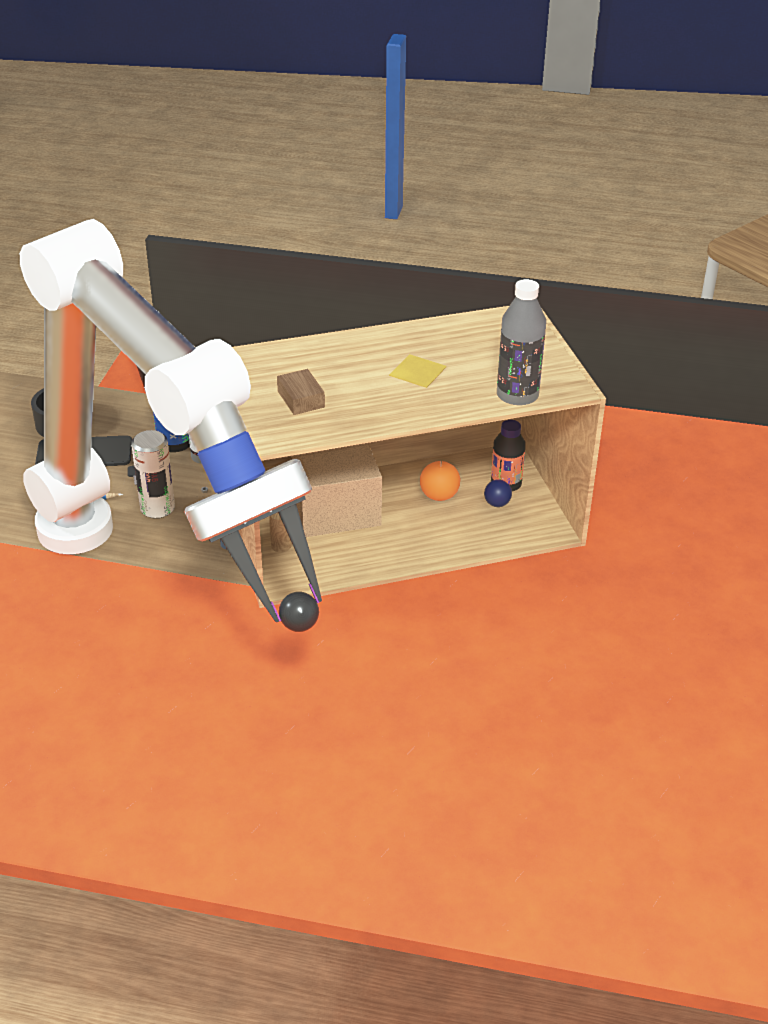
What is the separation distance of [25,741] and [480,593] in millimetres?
660

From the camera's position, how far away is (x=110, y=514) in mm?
2049

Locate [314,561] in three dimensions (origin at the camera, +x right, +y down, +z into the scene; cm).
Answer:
(-10.2, 7.2, 200.9)

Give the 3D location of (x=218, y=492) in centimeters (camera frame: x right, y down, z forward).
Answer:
(-19.7, -2.3, 163.1)

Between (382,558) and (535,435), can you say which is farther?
(535,435)

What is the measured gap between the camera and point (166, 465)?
203.8 cm

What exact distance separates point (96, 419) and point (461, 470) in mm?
618

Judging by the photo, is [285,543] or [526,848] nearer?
[526,848]

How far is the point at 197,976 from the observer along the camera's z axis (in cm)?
227.3

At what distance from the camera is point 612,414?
2311 mm

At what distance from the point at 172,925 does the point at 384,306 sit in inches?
45.33

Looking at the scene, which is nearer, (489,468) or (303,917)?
(303,917)

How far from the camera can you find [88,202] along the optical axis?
171.36 inches

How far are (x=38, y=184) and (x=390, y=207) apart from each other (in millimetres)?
1160

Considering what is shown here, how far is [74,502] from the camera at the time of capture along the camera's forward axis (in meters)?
1.976

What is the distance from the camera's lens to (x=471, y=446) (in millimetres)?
2213

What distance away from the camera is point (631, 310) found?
2.400 meters
